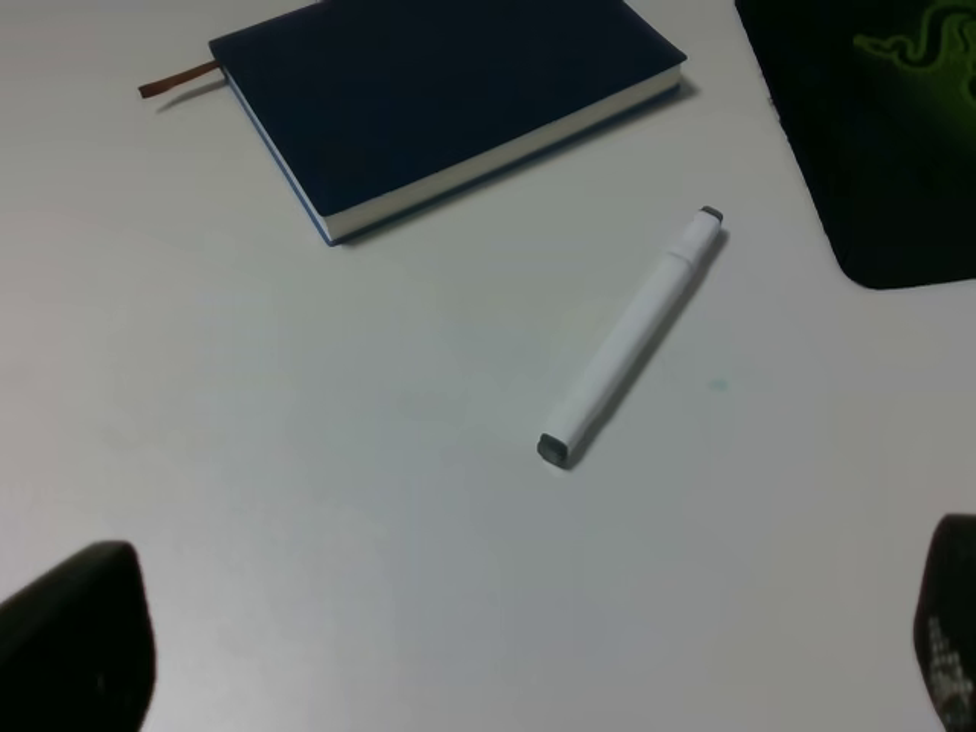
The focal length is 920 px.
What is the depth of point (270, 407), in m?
0.412
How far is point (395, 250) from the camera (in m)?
0.457
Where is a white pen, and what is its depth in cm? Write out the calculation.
Pixel: (571, 423)
Edges: (615, 324), (646, 344)
Apparent size = sqrt((646 - 615)^2 + (344 - 324)^2) = 37 px
True size: about 1.7 cm
Distance = focal length * true size / apparent size = 920 * 1.7 / 37 = 42.3 cm
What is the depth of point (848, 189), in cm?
46.6
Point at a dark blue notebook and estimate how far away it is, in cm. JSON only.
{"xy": [385, 105], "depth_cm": 48.7}
